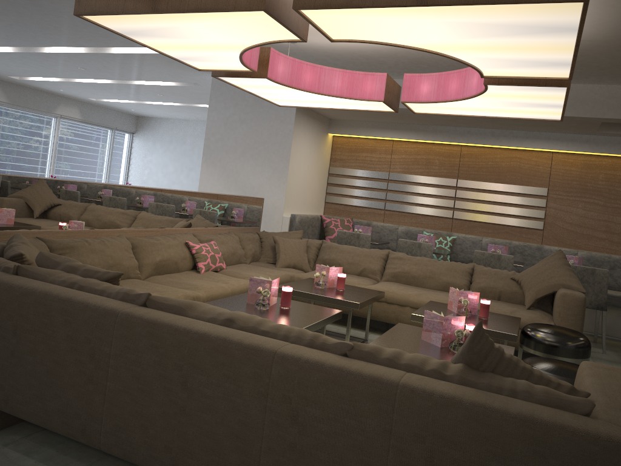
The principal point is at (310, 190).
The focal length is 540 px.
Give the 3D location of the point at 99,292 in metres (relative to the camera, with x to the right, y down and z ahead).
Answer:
(-0.82, 0.40, 2.09)

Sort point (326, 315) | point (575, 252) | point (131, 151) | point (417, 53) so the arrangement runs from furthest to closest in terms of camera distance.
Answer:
point (131, 151) > point (575, 252) > point (417, 53) > point (326, 315)

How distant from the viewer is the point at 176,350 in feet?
5.78

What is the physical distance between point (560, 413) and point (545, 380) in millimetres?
205

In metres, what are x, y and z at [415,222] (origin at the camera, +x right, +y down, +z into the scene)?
(1.39, 0.42, 7.07)

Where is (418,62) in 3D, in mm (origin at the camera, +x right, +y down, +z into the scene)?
(1042, -1237, 5159)

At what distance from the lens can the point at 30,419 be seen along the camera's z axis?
2.01 m

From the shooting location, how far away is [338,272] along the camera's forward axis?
422 centimetres

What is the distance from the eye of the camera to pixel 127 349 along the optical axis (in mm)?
1841

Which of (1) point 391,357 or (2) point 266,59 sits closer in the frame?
(1) point 391,357

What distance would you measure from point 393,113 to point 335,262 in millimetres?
2134

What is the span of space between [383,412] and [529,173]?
571cm

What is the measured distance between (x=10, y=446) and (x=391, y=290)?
3.04 metres

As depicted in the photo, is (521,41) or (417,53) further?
(417,53)

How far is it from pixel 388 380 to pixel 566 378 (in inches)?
53.3

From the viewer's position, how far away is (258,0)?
7.82 feet

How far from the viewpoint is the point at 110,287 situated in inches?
83.5

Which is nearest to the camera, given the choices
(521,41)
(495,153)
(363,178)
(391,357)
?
(391,357)

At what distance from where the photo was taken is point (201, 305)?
6.51 ft

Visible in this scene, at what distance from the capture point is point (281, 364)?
5.29ft

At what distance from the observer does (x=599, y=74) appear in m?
4.84

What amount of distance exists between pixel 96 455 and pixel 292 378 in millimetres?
1032

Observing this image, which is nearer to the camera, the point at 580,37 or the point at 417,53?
the point at 580,37
